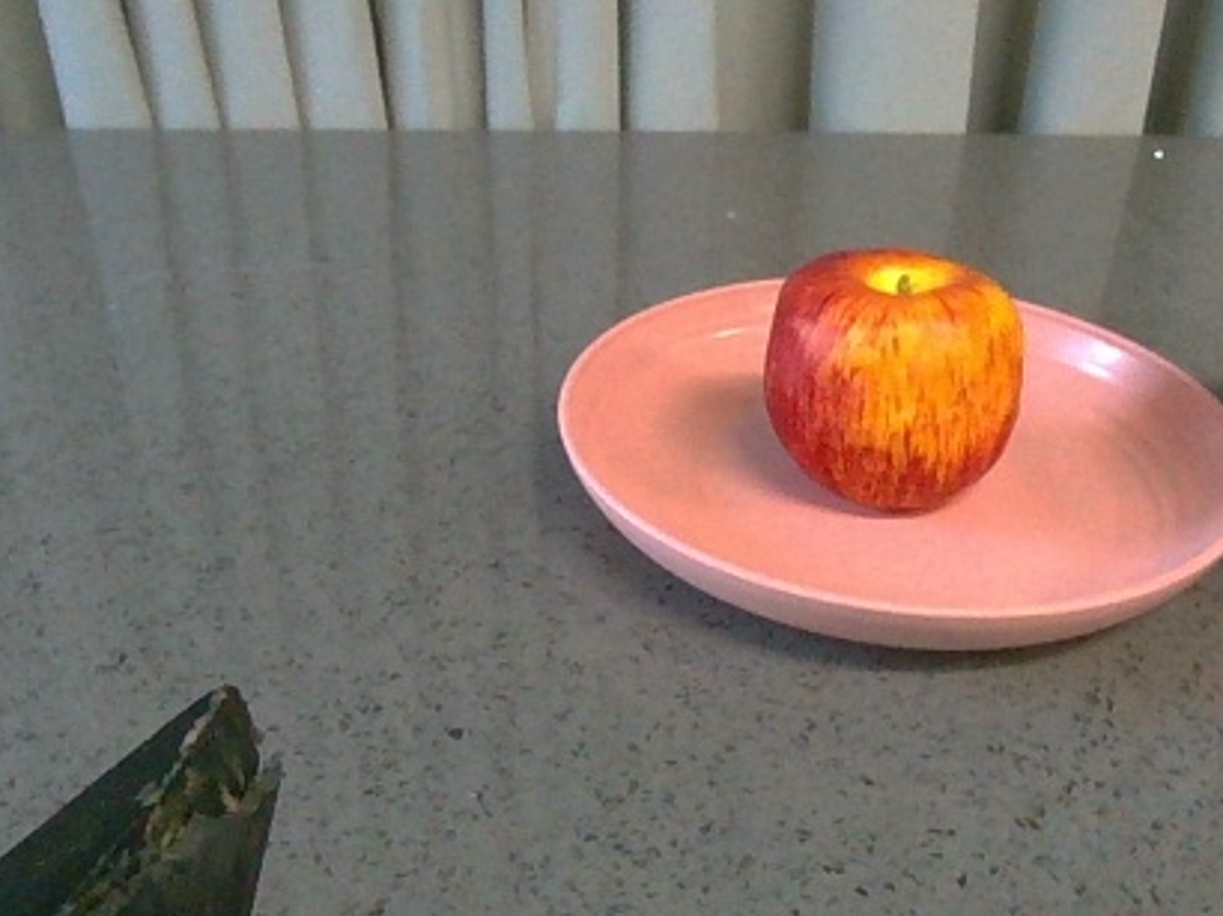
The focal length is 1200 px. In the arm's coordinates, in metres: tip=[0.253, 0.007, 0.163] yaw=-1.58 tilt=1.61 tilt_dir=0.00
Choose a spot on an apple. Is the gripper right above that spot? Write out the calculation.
Apple: at (896, 380)
Spot straight below the gripper: below the picture
Gap right in the picture: about 0.060 m
Gap up in the picture: about 0.197 m
Picture right, in the arm's axes = (cos(yaw), sin(yaw)) = (cos(-1.58), sin(-1.58)) = (-0.009, -1.000)
Picture up, in the arm's axes = (-sin(yaw), cos(yaw)) = (1.000, -0.009)
Move = gap right * picture right + gap up * picture up = 0.060 * (-0.009, -1.000) + 0.197 * (1.000, -0.009) = (0.196, -0.062) m
Target = tip + move = (0.253, 0.007) + (0.196, -0.062) = (0.449, -0.055) m
Length of the move = sqrt(0.196^2 + (-0.062)^2) = 0.206 m
Lined up (within 0.02 m)? 0.206 >= 0.02, so no
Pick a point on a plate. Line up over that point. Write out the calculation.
Plate: at (690, 496)
Spot straight below the gripper: below the picture
Gap right in the picture: about 0.011 m
Gap up in the picture: about 0.218 m
Picture right, in the arm's axes = (cos(yaw), sin(yaw)) = (cos(-1.58), sin(-1.58)) = (-0.009, -1.000)
Picture up, in the arm's axes = (-sin(yaw), cos(yaw)) = (1.000, -0.009)
Move = gap right * picture right + gap up * picture up = 0.011 * (-0.009, -1.000) + 0.218 * (1.000, -0.009) = (0.218, -0.013) m
Target = tip + move = (0.253, 0.007) + (0.218, -0.013) = (0.471, -0.006) m
Length of the move = sqrt(0.218^2 + (-0.013)^2) = 0.218 m
Lined up before the move (within 0.02 m)? 0.218 >= 0.02, so no
